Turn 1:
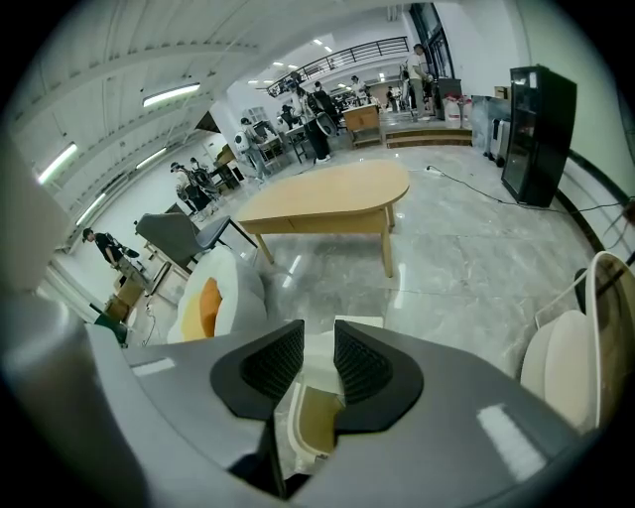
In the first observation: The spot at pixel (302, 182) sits 84 centimetres from the camera.
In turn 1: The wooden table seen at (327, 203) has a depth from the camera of 56 centimetres.
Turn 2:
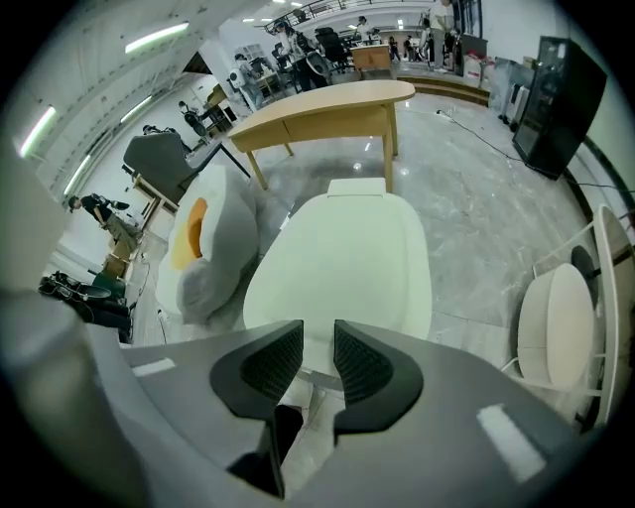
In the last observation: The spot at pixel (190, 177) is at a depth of 75 centimetres.
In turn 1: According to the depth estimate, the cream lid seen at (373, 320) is 28 centimetres from the camera.
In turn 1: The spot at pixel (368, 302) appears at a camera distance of 69 centimetres.
